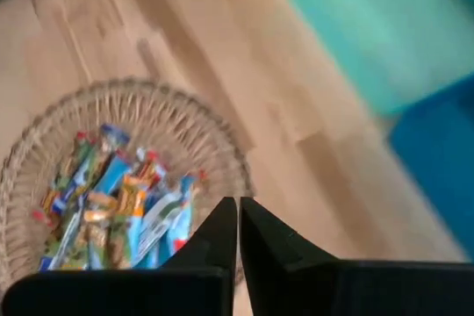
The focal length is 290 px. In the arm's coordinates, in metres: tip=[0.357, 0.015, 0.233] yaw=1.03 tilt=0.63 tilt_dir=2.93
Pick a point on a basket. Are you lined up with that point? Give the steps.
Basket: at (20, 183)
Spot straight below the gripper: (266, 220)
Offset right in the picture ≈ -0.345 m
Offset up in the picture ≈ 0.050 m
Picture right, in the arm's axes = (cos(yaw), sin(yaw)) = (cos(1.03), sin(1.03)) = (0.515, 0.857)
Picture up, in the arm's axes = (-sin(yaw), cos(yaw)) = (-0.857, 0.515)
Move = offset right * picture right + offset up * picture up = -0.345 * (0.515, 0.857) + 0.050 * (-0.857, 0.515) = (-0.221, -0.270) m
Goal = tip + move = (0.357, 0.015) + (-0.221, -0.270) = (0.136, -0.255) m
Distance to move = sqrt((-0.221)^2 + (-0.270)^2) = 0.349 m
Lined up (within 0.02 m)? 0.349 >= 0.02, so no
